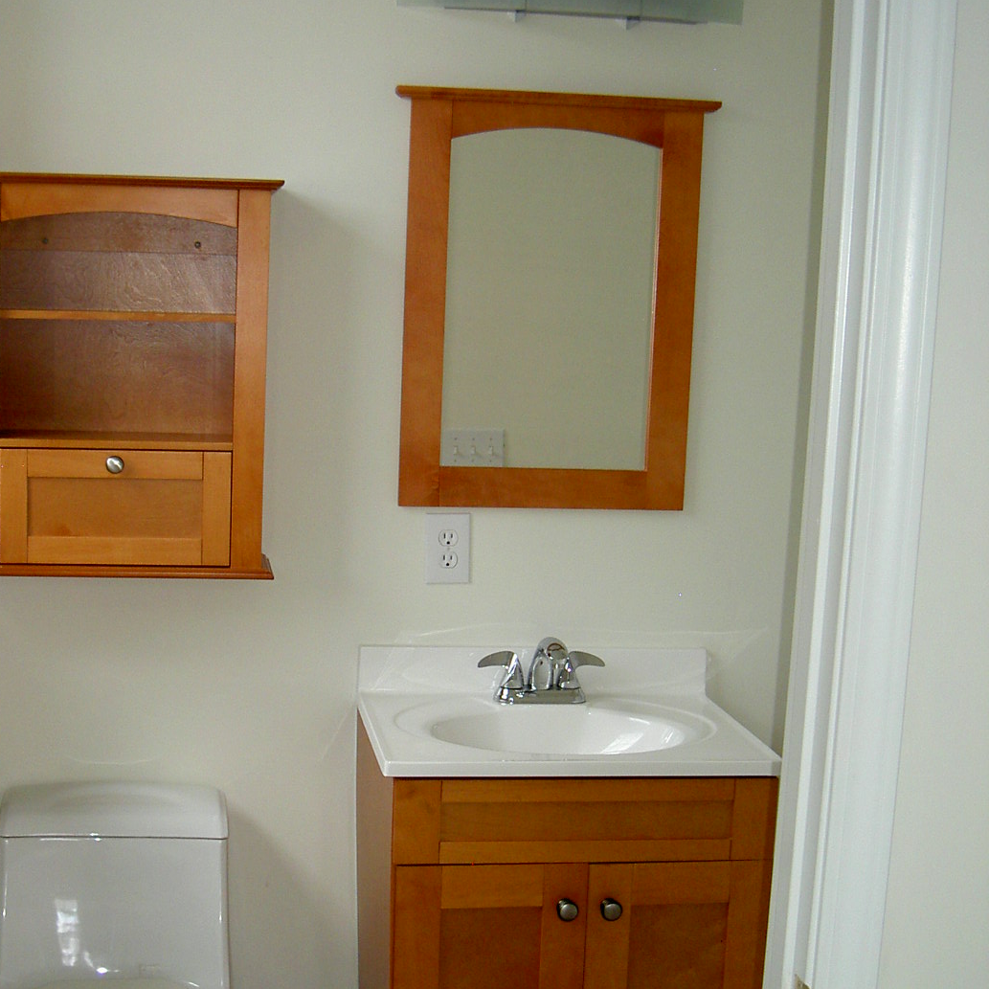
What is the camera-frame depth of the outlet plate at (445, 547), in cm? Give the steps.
Edge pixels: (448, 510), (448, 583)
Actual span across the line of sight ≈ 12.9 cm
Apparent span = 583 − 510 = 73 px
Focal length ≈ 1730 px
Distance from the camera = focal length × actual span / apparent span = 1730 × 12.9 / 73 = 305.7 cm
